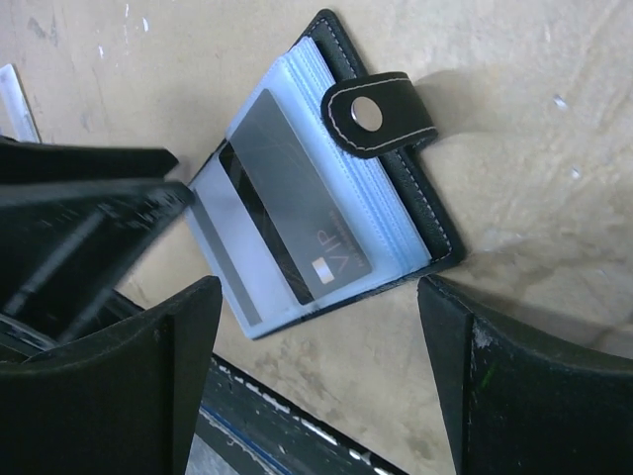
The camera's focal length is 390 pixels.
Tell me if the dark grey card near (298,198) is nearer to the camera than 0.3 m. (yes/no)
yes
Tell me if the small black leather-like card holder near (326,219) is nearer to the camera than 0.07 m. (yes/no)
no
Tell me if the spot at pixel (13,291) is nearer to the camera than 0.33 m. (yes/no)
yes
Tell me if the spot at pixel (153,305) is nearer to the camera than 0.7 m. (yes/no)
yes
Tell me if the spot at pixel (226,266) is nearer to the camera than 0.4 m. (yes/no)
yes
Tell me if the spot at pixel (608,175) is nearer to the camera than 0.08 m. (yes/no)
no
